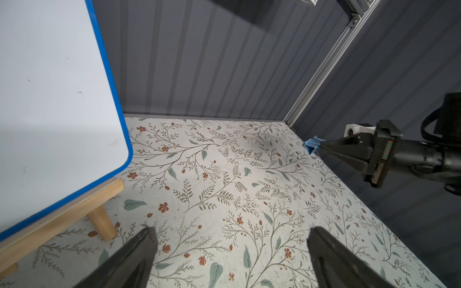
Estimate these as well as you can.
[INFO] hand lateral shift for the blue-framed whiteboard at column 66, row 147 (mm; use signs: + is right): -152
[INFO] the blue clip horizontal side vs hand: right
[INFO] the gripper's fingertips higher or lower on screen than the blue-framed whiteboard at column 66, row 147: lower
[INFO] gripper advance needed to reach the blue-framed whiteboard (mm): 70
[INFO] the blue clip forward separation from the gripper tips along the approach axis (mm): 245
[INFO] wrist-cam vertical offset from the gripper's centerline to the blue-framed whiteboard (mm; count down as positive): -18
